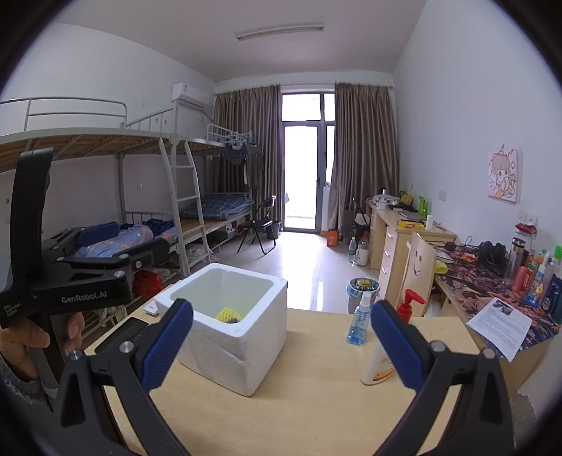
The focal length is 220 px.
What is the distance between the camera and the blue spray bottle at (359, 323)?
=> Around 403 mm
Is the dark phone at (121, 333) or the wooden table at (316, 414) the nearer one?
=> The wooden table
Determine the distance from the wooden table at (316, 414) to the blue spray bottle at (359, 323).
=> Around 209 mm
